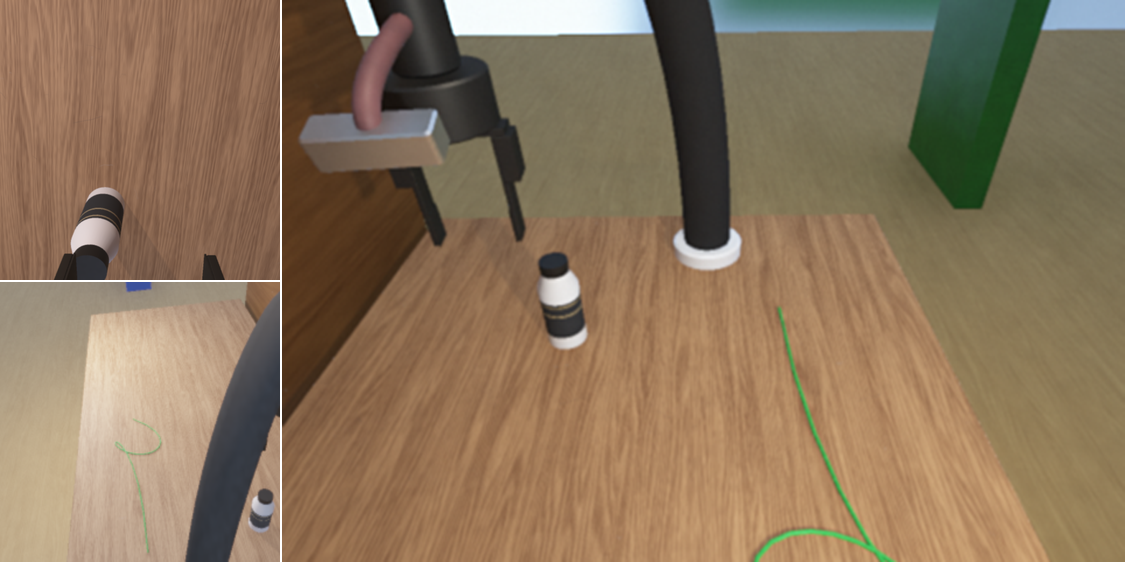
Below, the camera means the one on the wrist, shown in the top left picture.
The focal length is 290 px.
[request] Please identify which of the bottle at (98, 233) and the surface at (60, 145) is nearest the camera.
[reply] the bottle at (98, 233)
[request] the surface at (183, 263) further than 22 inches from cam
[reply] no
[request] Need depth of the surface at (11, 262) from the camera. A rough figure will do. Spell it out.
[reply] fourteen inches
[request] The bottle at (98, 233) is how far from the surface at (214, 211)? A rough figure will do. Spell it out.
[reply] six inches
